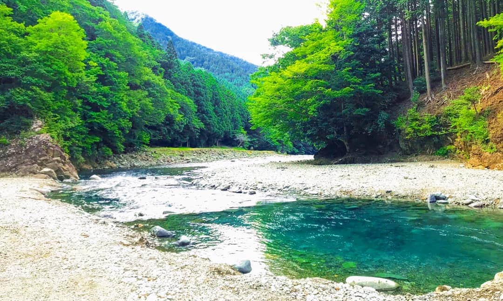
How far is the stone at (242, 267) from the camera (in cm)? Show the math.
Edges: (233, 266), (251, 266)
True size ~ 29.0 cm
Apparent size = 251 - 233 = 18 px
Focal length ~ 300 px
Depth = focal length * true size / apparent size = 300 * 29.0 / 18 = 483.3 cm
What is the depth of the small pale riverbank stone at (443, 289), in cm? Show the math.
Edges: (434, 290), (451, 287)
True size ~ 22.2 cm
Apparent size = sqrt((451 - 434)**2 + (290 - 287)**2) = 17 px
Depth = focal length * true size / apparent size = 300 * 22.2 / 17 = 391.8 cm
